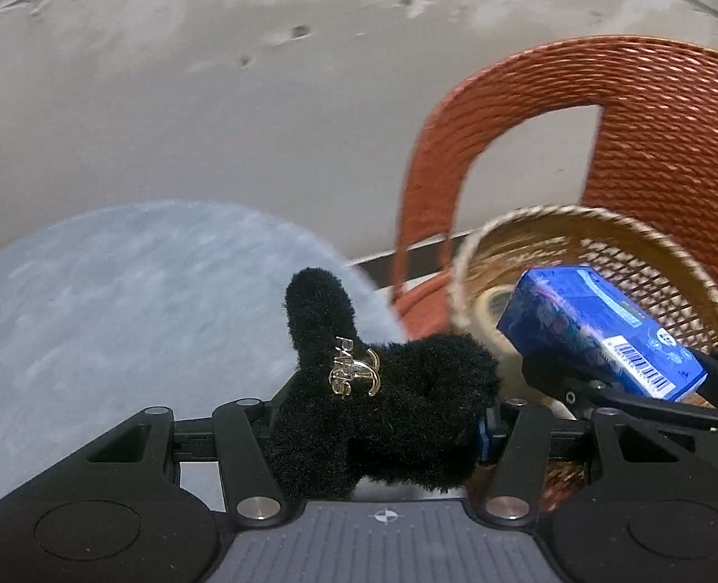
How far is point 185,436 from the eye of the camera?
9.1 centimetres

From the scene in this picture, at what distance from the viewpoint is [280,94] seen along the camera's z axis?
2.468ft

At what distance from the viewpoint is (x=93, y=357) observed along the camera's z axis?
0.267 metres

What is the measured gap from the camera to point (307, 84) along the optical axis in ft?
2.488

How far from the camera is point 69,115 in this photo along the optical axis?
60.7 cm

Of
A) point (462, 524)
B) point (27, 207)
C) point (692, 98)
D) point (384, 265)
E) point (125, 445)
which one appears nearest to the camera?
point (462, 524)

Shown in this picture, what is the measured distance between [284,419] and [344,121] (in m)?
0.828

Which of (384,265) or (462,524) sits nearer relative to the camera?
(462,524)

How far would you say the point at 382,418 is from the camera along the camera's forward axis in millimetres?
108

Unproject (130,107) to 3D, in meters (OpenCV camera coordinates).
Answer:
(-0.433, -0.341, 0.653)

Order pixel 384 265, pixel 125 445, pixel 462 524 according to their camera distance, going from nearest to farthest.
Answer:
pixel 462 524 → pixel 125 445 → pixel 384 265

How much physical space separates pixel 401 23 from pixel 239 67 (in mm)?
338

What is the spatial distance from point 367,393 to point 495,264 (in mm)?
318

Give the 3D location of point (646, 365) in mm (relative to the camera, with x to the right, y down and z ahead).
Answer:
(117, 31, 143)

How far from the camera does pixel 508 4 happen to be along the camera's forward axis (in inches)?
30.14

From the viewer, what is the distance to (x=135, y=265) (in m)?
0.347

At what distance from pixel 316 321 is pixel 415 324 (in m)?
0.363

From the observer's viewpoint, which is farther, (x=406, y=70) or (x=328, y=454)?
(x=406, y=70)

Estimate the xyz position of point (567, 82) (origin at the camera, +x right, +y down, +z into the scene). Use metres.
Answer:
(0.267, -0.275, 0.453)

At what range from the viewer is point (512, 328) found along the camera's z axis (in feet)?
0.631

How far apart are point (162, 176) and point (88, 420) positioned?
25.79 inches

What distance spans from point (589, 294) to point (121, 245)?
15.70 inches

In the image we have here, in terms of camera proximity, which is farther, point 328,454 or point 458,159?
point 458,159
